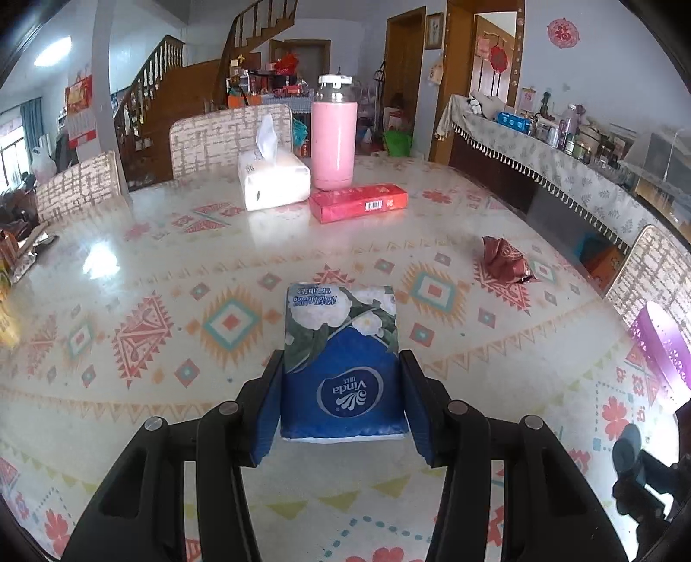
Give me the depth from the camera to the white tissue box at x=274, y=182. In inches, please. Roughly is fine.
13 in
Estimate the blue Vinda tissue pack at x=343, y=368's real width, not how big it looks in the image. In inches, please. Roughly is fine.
2 in
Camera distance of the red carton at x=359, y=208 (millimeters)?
338 mm
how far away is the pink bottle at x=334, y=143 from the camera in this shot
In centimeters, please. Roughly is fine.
35 cm
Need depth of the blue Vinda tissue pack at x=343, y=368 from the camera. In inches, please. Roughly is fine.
4 in
